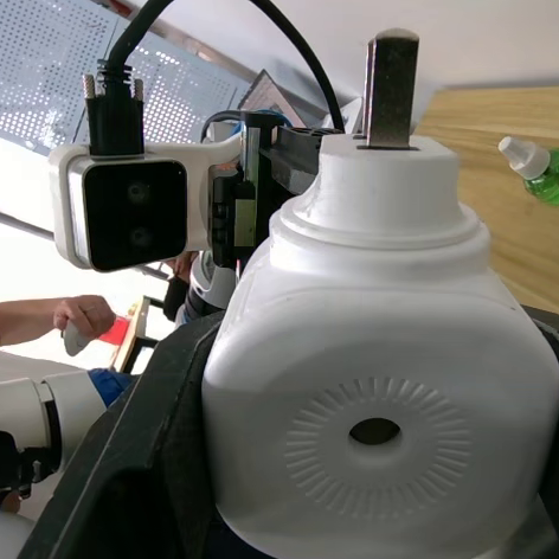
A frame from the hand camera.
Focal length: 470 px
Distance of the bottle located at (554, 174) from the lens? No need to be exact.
It's about 17 in away.
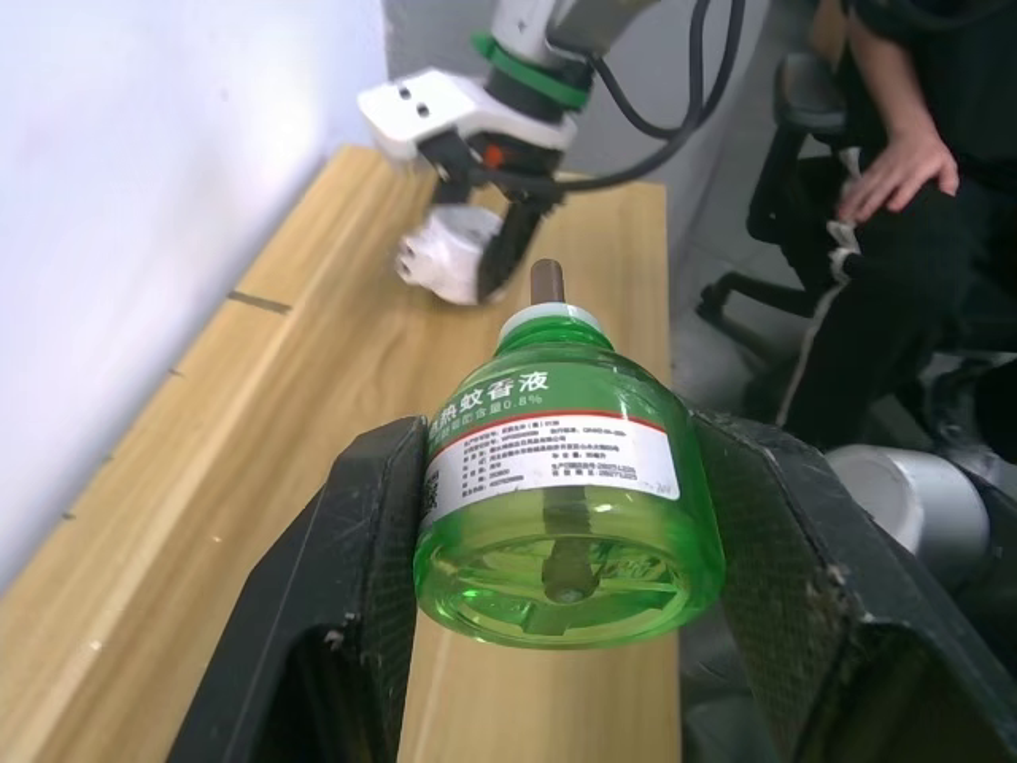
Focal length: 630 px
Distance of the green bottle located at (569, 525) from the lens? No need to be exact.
It's about 3 in away.
